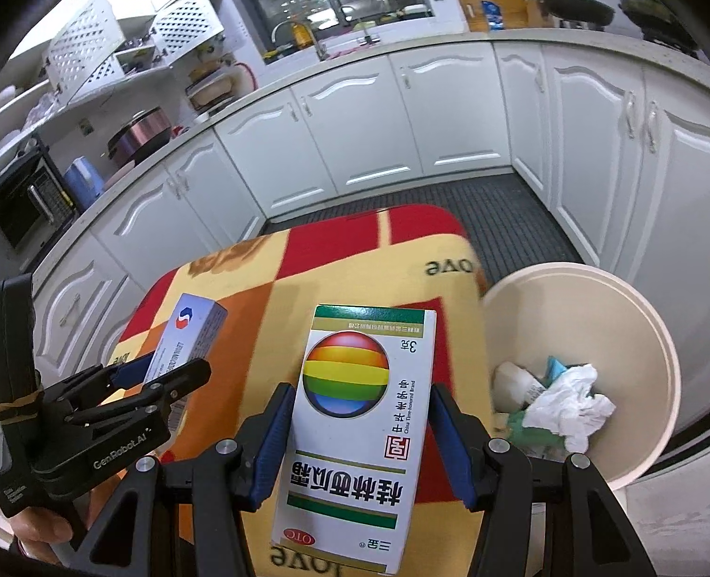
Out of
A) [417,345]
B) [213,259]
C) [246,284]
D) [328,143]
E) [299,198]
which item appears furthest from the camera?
[299,198]

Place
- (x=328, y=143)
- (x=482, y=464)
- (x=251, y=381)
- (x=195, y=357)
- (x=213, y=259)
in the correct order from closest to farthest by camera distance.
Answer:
(x=482, y=464), (x=195, y=357), (x=251, y=381), (x=213, y=259), (x=328, y=143)

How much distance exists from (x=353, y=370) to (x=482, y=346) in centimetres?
13.8

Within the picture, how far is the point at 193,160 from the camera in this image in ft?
3.527

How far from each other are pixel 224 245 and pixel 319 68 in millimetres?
915

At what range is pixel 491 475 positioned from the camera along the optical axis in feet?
0.202

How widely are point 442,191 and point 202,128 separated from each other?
3.966 feet

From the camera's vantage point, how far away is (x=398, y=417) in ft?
0.299

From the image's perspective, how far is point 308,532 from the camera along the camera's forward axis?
0.075 meters

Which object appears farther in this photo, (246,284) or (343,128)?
(343,128)

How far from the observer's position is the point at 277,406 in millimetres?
93

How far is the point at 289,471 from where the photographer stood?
0.288ft

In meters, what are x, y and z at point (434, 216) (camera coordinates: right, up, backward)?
(0.092, 0.085, -0.324)

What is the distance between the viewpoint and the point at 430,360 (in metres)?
0.100

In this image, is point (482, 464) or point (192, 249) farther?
point (192, 249)

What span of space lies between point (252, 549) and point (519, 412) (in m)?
0.391

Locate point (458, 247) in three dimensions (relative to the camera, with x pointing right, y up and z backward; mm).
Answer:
(103, 42, -275)

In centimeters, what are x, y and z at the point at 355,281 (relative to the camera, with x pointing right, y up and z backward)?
(0.0, 0.7, -28.5)

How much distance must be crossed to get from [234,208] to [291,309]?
1.268 m

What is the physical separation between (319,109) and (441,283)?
1.248 m

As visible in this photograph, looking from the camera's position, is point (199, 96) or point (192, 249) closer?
point (192, 249)

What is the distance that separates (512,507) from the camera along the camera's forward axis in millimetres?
46

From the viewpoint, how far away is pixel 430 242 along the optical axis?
287mm
